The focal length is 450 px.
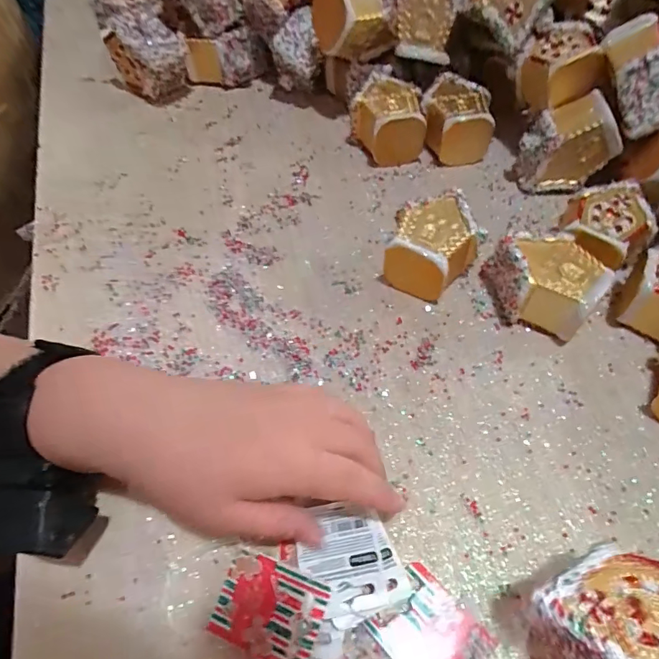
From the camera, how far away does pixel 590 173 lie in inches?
15.98

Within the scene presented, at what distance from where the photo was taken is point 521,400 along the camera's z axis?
0.960 feet

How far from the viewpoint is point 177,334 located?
0.34m

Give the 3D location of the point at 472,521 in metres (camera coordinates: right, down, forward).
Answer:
(0.086, 0.115, 0.248)

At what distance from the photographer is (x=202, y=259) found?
390 millimetres

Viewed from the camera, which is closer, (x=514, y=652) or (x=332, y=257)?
(x=514, y=652)

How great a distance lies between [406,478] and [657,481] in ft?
0.52

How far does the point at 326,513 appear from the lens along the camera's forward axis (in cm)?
24.6

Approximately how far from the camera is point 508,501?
0.830ft

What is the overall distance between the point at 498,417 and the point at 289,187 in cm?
28.6

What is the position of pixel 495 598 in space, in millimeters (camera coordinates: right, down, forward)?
(90, 147, 220)

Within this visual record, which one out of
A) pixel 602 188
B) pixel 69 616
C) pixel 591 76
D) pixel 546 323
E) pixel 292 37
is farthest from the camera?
pixel 292 37

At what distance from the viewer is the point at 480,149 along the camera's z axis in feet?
1.44

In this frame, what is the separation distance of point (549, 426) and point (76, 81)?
24.67 inches

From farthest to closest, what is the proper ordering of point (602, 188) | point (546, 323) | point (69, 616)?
point (602, 188) > point (546, 323) > point (69, 616)

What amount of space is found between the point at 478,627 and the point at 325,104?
0.51m

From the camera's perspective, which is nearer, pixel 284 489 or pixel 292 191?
pixel 284 489

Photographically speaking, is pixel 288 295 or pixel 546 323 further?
pixel 288 295

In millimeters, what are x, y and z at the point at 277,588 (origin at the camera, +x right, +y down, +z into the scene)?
(-26, 133, 218)

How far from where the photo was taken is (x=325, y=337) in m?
0.34

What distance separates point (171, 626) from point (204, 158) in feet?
1.32

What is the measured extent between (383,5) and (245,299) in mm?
292

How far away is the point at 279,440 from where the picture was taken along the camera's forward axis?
0.22 m
